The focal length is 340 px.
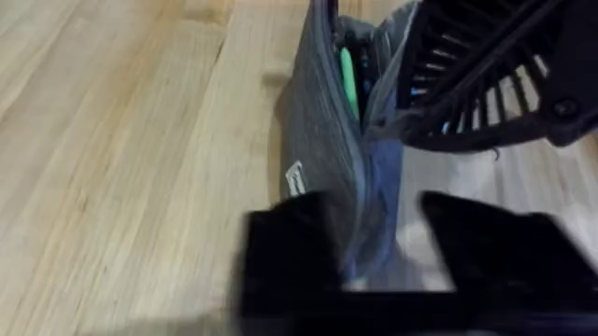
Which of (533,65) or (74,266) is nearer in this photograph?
(533,65)

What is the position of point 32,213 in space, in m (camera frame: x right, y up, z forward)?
(-0.179, -0.028, 0.231)

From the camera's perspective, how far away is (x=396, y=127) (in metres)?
0.17

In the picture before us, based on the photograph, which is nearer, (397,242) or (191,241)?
(191,241)

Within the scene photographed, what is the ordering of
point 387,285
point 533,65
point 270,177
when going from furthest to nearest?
point 270,177
point 387,285
point 533,65

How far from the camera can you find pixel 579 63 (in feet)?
0.36

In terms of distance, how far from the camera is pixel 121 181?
25.1cm

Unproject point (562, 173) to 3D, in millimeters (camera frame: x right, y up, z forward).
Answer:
(258, -2, 329)

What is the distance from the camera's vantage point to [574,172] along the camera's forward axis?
33.2 cm

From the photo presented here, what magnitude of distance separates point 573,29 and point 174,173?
242 mm

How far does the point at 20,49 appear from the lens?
0.29 meters

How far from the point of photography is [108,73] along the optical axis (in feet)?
0.96

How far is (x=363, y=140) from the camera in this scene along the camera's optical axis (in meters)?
0.20

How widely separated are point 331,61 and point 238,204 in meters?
0.12

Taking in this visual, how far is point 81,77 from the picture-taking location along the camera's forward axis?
0.933 feet

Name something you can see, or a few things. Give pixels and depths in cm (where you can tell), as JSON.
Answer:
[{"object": "grey-blue bag", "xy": [329, 153], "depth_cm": 21.3}, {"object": "green pen", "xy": [347, 83]}]

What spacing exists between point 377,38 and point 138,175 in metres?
0.23
